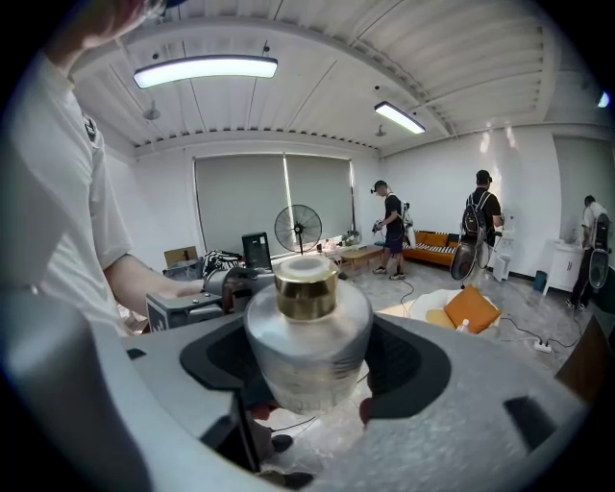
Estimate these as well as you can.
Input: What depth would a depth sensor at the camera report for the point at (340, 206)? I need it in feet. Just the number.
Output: 12.0
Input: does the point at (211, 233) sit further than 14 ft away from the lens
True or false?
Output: false
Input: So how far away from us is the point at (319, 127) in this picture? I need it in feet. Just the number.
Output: 7.9
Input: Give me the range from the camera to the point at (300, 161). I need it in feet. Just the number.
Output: 9.8
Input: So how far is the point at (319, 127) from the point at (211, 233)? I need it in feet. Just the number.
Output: 9.6
